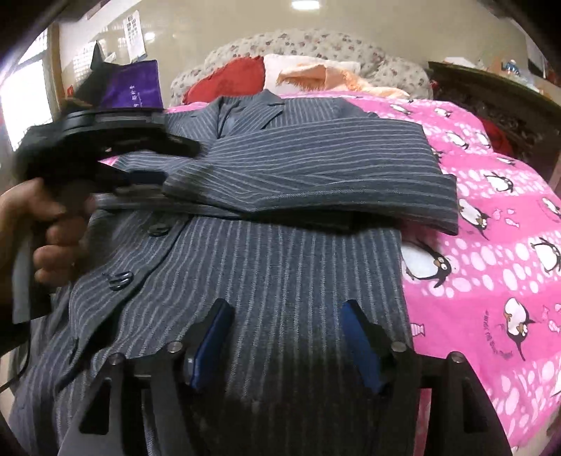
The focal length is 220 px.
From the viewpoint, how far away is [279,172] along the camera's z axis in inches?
6.99

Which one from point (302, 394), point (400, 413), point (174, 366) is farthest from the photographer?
point (302, 394)

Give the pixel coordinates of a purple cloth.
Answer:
[132,84]

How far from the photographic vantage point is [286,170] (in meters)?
0.177

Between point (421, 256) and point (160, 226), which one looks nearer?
point (421, 256)

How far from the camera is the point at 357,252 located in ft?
0.470

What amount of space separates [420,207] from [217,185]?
0.540ft

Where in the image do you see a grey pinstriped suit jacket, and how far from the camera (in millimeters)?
[281,267], 141 millimeters

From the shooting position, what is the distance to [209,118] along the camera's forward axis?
1.005ft

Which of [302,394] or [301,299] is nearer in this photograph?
[302,394]

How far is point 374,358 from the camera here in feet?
0.225

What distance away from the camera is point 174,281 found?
13.3 centimetres

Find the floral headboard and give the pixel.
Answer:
(309,42)

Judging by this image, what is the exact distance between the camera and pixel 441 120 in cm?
29.7

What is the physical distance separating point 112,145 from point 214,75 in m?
0.917

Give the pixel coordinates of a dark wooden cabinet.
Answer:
(491, 98)

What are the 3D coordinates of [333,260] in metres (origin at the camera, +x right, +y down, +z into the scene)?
(0.034, 0.008, 0.142)

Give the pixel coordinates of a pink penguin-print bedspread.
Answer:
[491, 246]

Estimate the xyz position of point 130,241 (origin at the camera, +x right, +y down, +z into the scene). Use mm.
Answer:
(-138, -7, 162)

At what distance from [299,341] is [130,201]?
21.7 centimetres

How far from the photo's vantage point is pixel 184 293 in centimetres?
12.7

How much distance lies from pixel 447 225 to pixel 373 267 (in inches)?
2.61
